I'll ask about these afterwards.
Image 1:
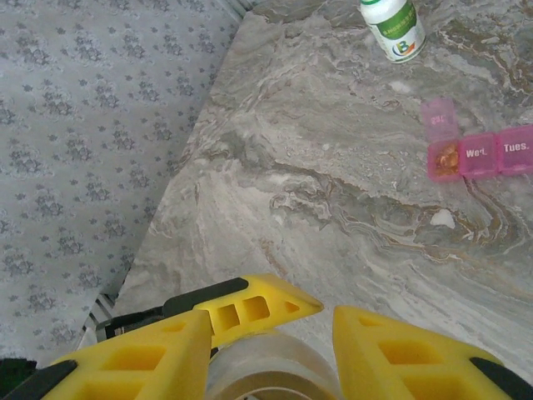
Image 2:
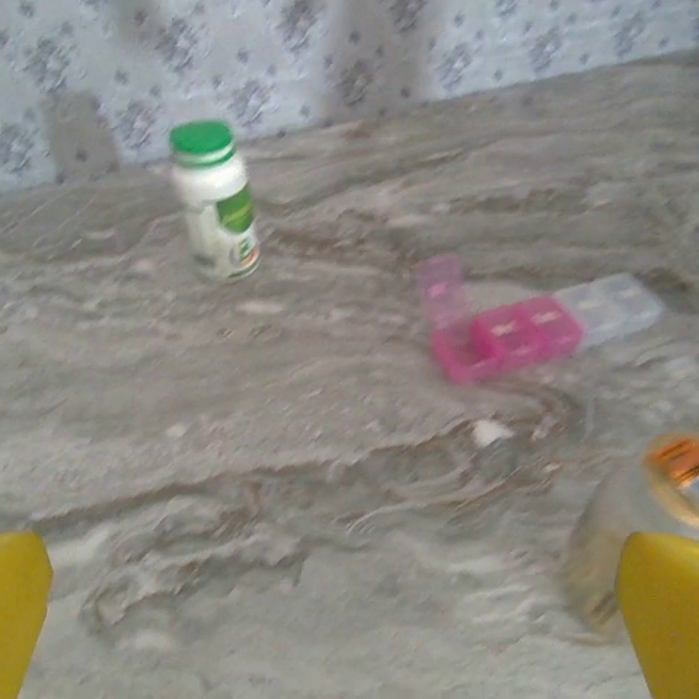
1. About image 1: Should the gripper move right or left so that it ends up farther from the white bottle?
left
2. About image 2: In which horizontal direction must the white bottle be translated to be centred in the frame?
right
